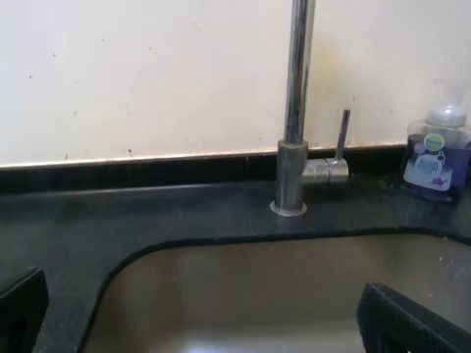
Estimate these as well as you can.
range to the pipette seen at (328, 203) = can't see any pipette
Euclidean distance to the tap seen at (294, 108) from fingertips = 31.8cm
the sink basin seen at (284, 284) left or right of hand = right
